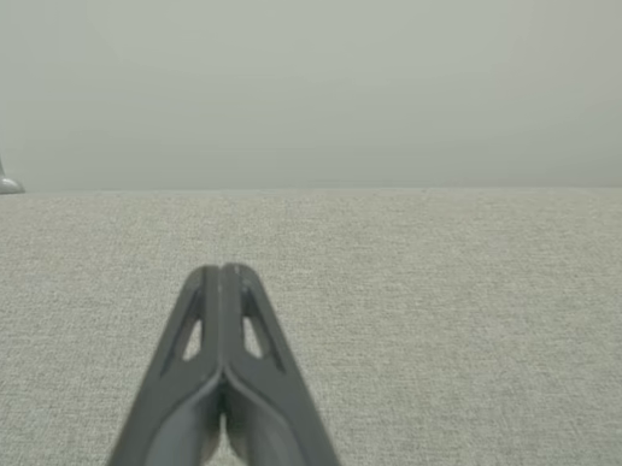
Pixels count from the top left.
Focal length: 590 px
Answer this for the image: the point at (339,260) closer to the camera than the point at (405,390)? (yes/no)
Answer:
no
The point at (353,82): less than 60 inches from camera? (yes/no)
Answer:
yes
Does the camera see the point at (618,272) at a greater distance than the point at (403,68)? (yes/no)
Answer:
no
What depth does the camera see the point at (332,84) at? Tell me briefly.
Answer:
About 25.5 inches.
